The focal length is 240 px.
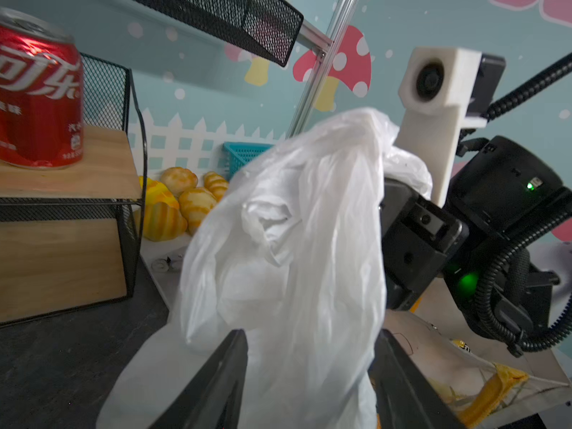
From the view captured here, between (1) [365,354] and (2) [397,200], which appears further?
(2) [397,200]

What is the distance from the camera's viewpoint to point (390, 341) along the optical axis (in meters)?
0.082

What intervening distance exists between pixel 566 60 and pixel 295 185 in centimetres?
18.9

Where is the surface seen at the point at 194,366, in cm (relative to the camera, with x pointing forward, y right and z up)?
(12.2, -4.3, -6.8)

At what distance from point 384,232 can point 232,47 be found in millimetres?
563

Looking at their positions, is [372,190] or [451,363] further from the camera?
[451,363]

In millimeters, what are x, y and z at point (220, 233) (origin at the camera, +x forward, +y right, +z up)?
(115, -30, -8)

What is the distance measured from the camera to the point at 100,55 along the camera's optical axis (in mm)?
414

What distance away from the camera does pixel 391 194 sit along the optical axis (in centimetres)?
13.2

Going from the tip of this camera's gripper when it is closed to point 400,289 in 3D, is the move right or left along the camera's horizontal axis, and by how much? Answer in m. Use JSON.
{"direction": "right", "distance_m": 0.059}

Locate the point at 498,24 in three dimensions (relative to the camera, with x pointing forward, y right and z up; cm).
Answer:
(45.8, 45.3, 37.9)

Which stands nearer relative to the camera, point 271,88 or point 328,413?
point 328,413

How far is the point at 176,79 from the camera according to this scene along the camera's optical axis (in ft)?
1.660

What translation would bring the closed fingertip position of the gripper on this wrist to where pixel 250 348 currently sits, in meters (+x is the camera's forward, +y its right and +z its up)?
(0.009, -0.023, -0.005)

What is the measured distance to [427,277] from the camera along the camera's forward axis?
0.439ft

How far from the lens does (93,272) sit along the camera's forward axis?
1.183 ft

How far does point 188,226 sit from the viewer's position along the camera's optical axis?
49.8cm

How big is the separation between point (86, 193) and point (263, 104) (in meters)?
0.528

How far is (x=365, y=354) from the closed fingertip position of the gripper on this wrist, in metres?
0.023

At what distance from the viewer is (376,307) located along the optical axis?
8.4 cm

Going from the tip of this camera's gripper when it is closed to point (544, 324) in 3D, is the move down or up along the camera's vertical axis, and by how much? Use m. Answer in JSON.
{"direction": "down", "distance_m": 0.038}

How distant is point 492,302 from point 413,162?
0.150 m

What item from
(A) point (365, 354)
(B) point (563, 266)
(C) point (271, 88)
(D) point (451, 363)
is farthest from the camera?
(C) point (271, 88)

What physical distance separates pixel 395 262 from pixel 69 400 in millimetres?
345

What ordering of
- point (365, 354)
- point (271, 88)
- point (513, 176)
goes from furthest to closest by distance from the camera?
1. point (271, 88)
2. point (513, 176)
3. point (365, 354)

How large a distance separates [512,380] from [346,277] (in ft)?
0.954

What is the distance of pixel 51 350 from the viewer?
0.968 feet
